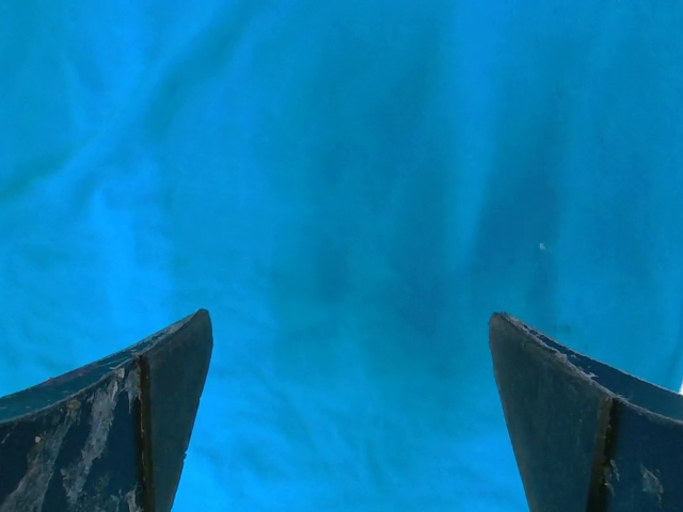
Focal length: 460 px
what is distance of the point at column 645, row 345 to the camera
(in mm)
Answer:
Close to 159 millimetres.
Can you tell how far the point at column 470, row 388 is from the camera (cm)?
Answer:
Somewhere near 17.9 centimetres.
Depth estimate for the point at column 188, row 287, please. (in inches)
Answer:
Somewhere near 8.1 inches.
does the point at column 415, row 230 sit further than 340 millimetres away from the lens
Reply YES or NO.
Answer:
NO
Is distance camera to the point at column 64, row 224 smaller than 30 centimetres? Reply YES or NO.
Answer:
YES
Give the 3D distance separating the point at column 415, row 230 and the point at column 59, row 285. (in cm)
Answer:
Close to 17.2 centimetres.
